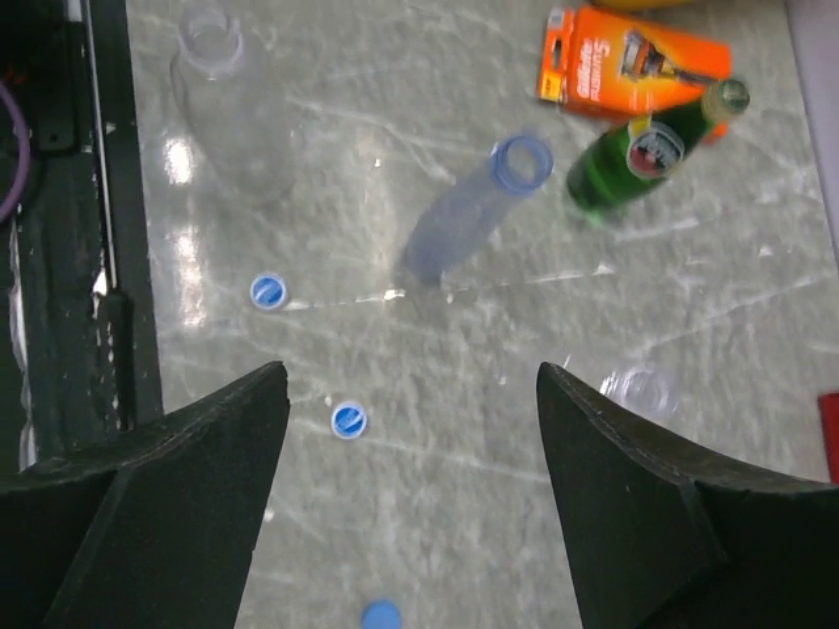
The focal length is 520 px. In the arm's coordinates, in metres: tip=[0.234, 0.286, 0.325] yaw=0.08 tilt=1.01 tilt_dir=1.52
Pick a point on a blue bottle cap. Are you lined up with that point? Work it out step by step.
Blue bottle cap: at (348, 416)
Where the gripper would land, going straight down: (354, 375)
Error right in the picture ≈ -0.005 m
Error up in the picture ≈ -0.036 m
Picture right, in the arm's axes = (cos(yaw), sin(yaw)) = (cos(0.08), sin(0.08)) = (0.997, 0.080)
Picture up, in the arm's axes = (-sin(yaw), cos(yaw)) = (-0.080, 0.997)
Move = error right × picture right + error up × picture up = -0.005 × (0.997, 0.080) + (-0.036) × (-0.080, 0.997) = (-0.002, -0.036) m
New position = tip + move = (0.234, 0.286) + (-0.002, -0.036) = (0.232, 0.250) m
Length of the move = √((-0.002)² + (-0.036)²) = 0.036 m
Lined up (within 0.02 m)? 0.036 ≥ 0.02, so no
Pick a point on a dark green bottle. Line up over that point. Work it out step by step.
Dark green bottle: at (633, 157)
Where the gripper would land, going straight down: (354, 375)
Error right in the picture ≈ 0.213 m
Error up in the picture ≈ 0.175 m
Picture right, in the arm's axes = (cos(yaw), sin(yaw)) = (cos(0.08), sin(0.08)) = (0.997, 0.080)
Picture up, in the arm's axes = (-sin(yaw), cos(yaw)) = (-0.080, 0.997)
Move = error right × picture right + error up × picture up = 0.213 × (0.997, 0.080) + 0.175 × (-0.080, 0.997) = (0.198, 0.192) m
New position = tip + move = (0.234, 0.286) + (0.198, 0.192) = (0.432, 0.478) m
Length of the move = √(0.198² + 0.192²) = 0.276 m
Lined up before the move (within 0.02 m)? 0.276 ≥ 0.02, so no
